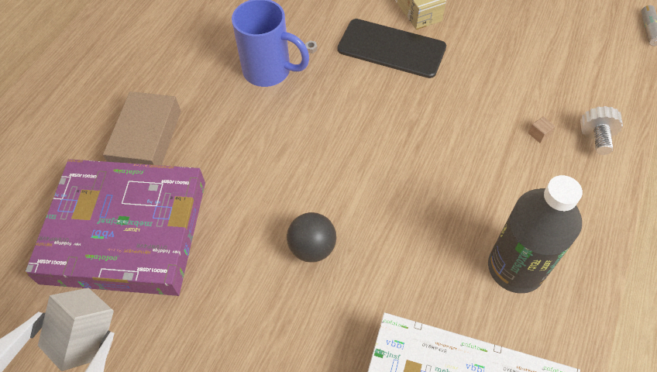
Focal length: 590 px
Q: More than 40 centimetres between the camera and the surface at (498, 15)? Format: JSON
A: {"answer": true}
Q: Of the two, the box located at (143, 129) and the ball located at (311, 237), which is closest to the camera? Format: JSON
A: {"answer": "ball"}
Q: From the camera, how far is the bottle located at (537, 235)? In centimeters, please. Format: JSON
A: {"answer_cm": 56.3}
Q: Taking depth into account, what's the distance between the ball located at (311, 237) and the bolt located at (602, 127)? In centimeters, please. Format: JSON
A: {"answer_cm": 39.5}
